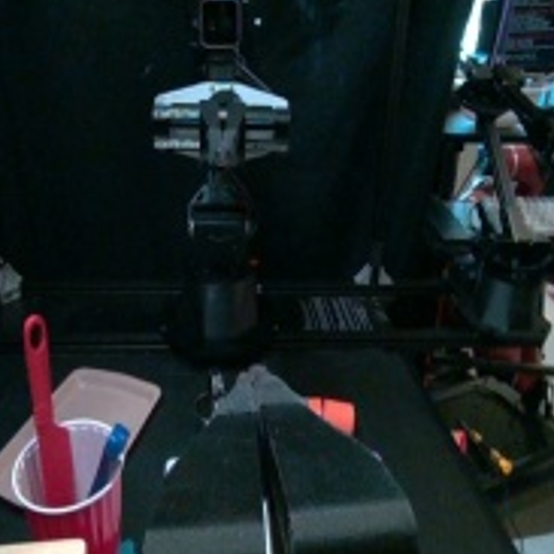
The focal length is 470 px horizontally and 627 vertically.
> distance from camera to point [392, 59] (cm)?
86.9 centimeters
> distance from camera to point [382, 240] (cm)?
95.1 centimeters
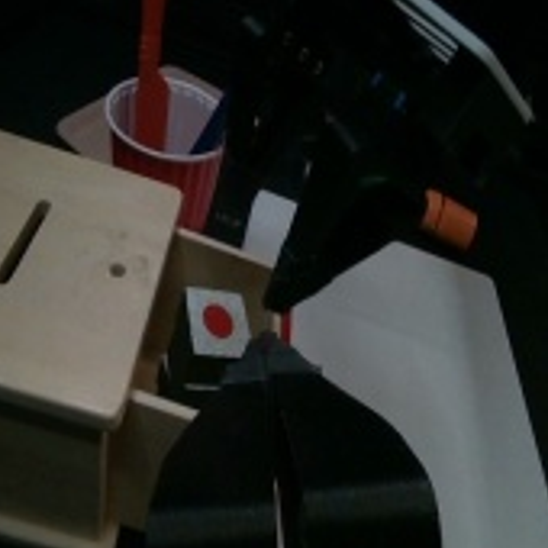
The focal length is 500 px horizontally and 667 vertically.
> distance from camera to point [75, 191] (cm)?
28.2 centimeters
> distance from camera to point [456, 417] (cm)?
39.4 centimeters
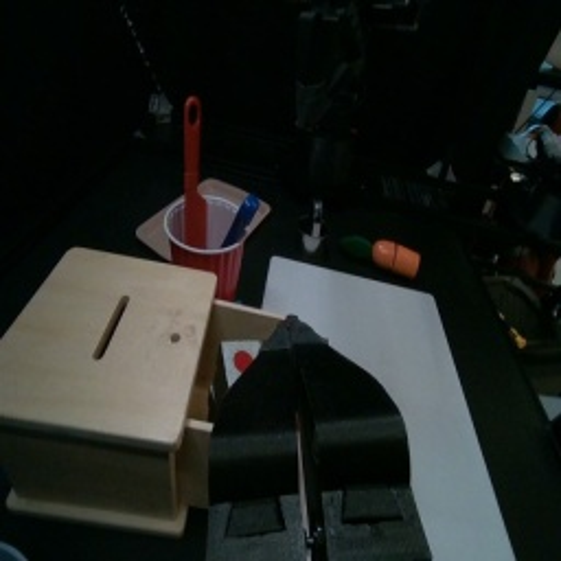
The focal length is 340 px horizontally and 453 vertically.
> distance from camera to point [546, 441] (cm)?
38.3 centimeters
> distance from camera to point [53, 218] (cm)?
51.2 centimeters
